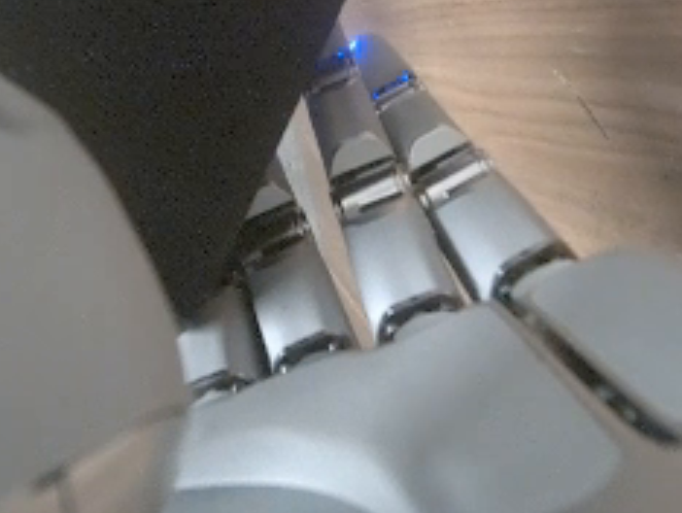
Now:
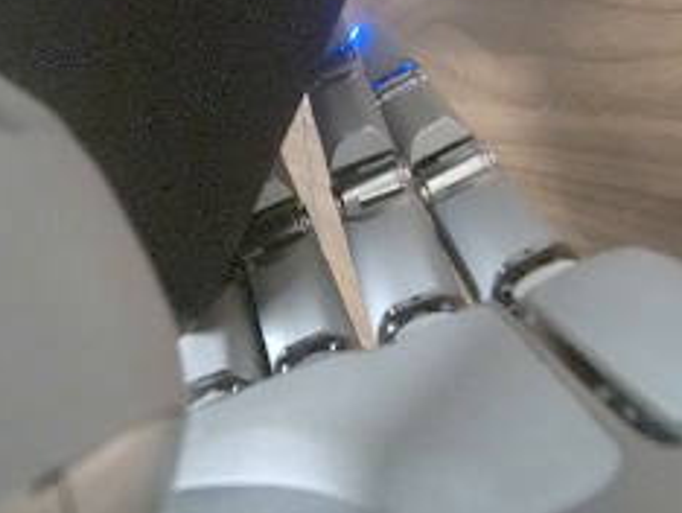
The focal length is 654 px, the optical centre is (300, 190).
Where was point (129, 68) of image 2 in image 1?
moved
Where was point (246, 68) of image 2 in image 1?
on the gripper
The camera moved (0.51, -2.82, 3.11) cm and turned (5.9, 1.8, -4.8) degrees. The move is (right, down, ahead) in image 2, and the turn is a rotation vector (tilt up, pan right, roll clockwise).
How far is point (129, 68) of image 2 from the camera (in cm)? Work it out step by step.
Same point in image 1: it moved, so can't triangulate
Depth by eye ~ 9.2 cm
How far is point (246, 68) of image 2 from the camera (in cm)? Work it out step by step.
Same point in image 1: it moves with the camera, so can't triangulate
Depth by eye ~ 10.1 cm
